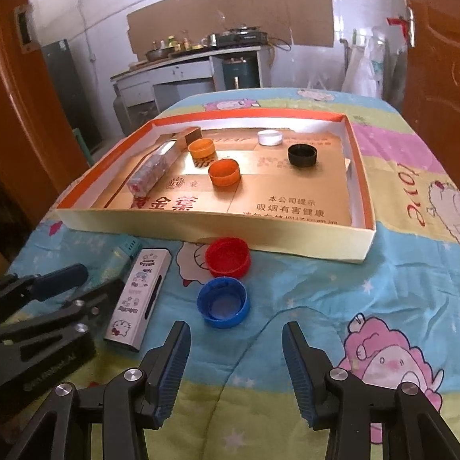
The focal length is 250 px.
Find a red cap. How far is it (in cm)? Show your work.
Pixel: (228, 258)
Edge pixels: (204, 258), (250, 258)
Apparent size = 250 - 204 = 46 px
Physical size: about 3.2 cm
Distance from the camera = focal length * physical size / apparent size = 250 * 3.2 / 46 = 17.4 cm
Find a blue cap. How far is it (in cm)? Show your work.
Pixel: (223, 300)
Edge pixels: (201, 313), (246, 291)
Apparent size = sqrt((246 - 201)^2 + (313 - 291)^2) = 50 px
Physical size: about 3.0 cm
Distance from the camera = focal length * physical size / apparent size = 250 * 3.0 / 50 = 15.0 cm
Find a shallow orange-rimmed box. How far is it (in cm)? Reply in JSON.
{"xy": [270, 234], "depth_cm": 16.0}
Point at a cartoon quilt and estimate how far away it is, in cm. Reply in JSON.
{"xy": [420, 313], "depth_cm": 12.7}
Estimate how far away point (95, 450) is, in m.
0.099
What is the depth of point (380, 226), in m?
0.171
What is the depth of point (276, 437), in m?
0.101
